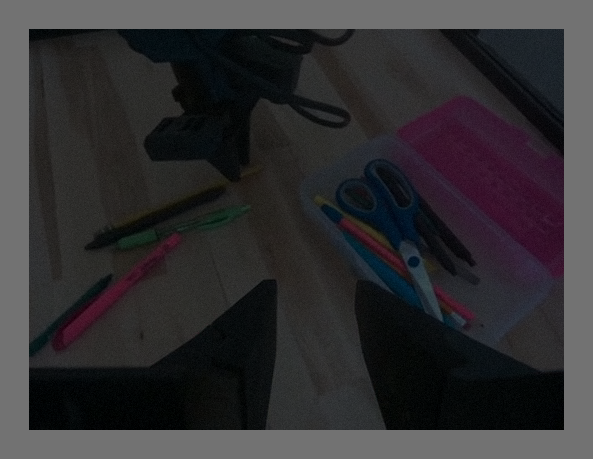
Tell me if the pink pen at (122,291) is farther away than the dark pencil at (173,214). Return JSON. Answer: {"value": false}
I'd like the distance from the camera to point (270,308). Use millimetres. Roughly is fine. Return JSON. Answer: {"value_mm": 86}
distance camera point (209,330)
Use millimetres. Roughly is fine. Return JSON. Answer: {"value_mm": 71}
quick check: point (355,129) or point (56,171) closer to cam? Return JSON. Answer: {"value": "point (56,171)"}
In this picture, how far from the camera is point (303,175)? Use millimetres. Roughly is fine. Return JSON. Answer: {"value_mm": 406}
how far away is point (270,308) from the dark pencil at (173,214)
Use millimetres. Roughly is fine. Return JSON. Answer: {"value_mm": 300}
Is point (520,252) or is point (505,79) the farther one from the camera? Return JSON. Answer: {"value": "point (505,79)"}
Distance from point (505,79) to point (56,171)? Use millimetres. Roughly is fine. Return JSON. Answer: {"value_mm": 581}
